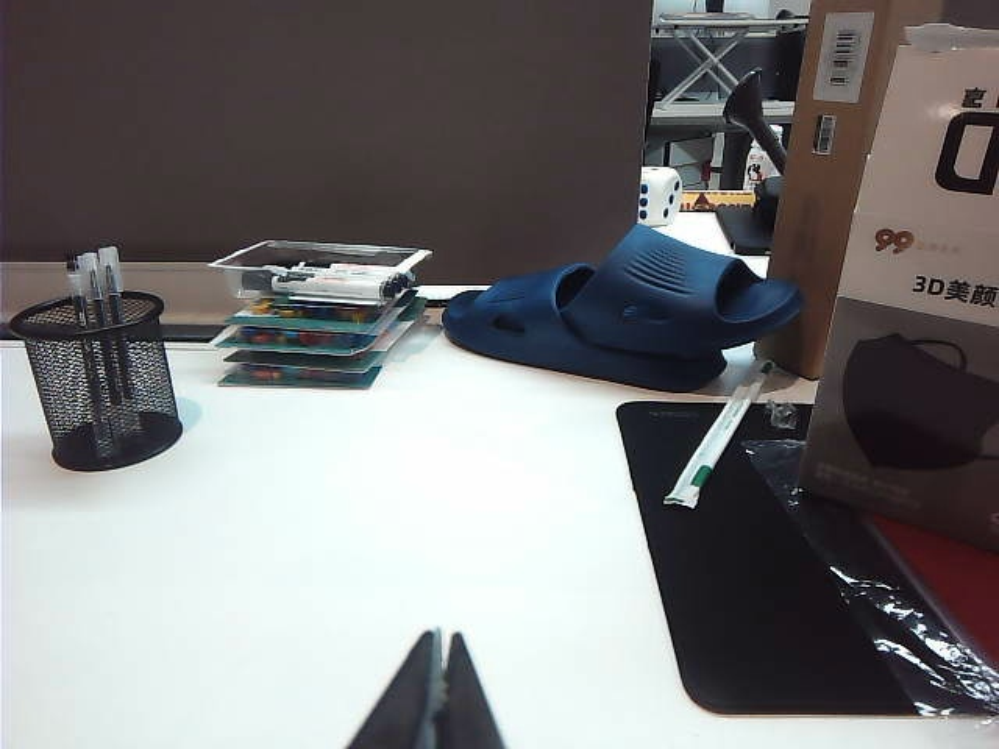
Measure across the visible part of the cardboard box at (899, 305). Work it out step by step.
Physical size ≈ 24.8 cm
Edge pixels: (899, 49), (899, 518)
Apparent size = 518 − 49 = 469 px
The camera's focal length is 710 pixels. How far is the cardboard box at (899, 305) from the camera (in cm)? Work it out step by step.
Distance from the camera = focal length × physical size / apparent size = 710 × 24.8 / 469 = 37.5 cm
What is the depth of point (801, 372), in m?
0.616
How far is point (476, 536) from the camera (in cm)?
41.0
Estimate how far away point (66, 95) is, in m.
0.722
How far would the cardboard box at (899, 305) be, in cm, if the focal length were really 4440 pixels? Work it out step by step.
Distance from the camera = focal length × physical size / apparent size = 4440 × 24.8 / 469 = 234.8 cm
